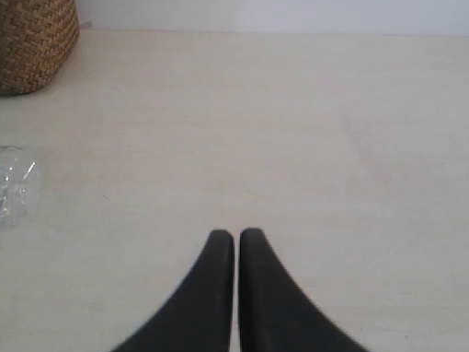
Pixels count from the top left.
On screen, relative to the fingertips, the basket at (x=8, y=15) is higher.
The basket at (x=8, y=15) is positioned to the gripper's left.
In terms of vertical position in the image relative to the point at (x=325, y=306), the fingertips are further up.
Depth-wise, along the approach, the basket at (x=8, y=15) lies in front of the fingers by 37cm.
